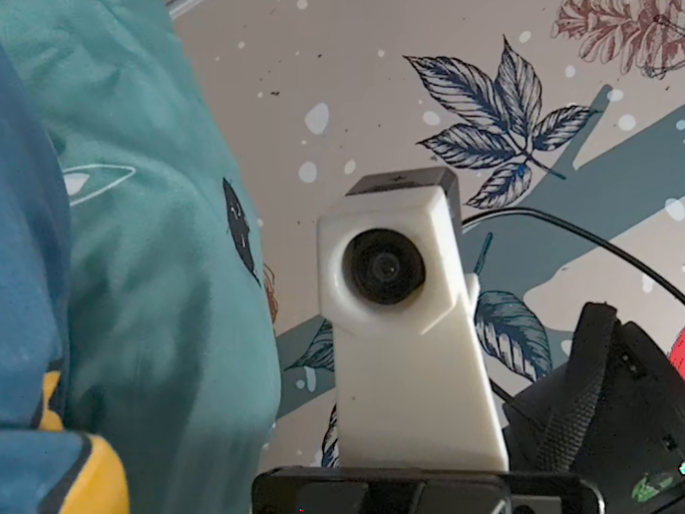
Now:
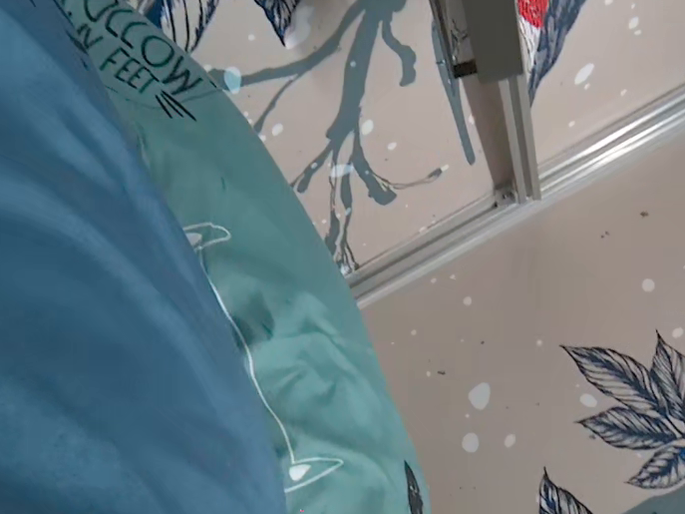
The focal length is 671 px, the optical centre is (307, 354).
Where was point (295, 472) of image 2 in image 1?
[70, 183]
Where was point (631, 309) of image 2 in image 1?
[479, 11]
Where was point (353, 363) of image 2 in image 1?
[143, 45]
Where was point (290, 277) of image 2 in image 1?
out of view
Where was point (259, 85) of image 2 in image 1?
out of view
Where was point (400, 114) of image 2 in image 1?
out of view
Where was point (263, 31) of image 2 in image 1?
out of view
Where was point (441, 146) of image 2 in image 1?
out of view
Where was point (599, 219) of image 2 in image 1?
out of view
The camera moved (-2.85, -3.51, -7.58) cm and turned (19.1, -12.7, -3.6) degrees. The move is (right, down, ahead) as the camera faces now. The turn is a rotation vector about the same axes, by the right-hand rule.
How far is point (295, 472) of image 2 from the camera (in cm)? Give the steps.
Match in image 1: (70, 183)
Lens distortion: small, but non-square pixels can throw off triangulation
Depth ≈ 39.3 cm
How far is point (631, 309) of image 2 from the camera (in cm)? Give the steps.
Match in image 1: (479, 11)
Lens distortion: small, but non-square pixels can throw off triangulation
Depth ≈ 87.0 cm
